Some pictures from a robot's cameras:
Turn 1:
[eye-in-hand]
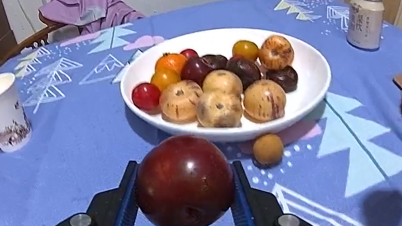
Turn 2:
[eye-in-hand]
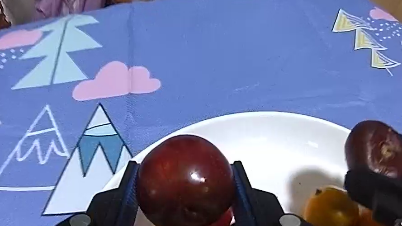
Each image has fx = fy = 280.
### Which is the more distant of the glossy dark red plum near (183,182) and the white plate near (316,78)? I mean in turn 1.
the white plate

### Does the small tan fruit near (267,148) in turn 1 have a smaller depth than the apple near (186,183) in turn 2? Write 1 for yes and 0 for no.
0

